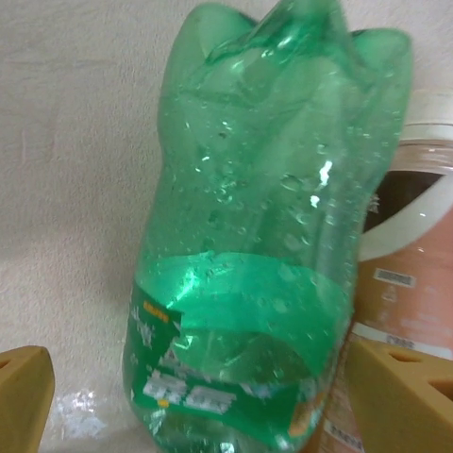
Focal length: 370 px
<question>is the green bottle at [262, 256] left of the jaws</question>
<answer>no</answer>
